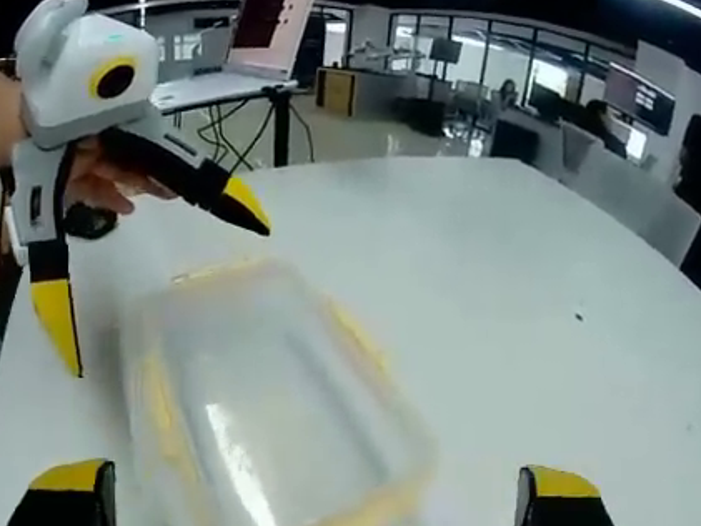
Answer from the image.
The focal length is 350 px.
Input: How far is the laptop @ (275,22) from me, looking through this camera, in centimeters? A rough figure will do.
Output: 57 centimeters
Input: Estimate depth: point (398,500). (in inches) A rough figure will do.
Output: 7 inches
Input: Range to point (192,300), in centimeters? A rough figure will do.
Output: 30 centimeters
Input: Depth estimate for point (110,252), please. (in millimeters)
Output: 347 millimeters
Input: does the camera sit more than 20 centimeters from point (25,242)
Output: No
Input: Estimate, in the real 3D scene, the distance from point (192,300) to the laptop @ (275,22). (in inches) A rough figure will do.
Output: 23 inches
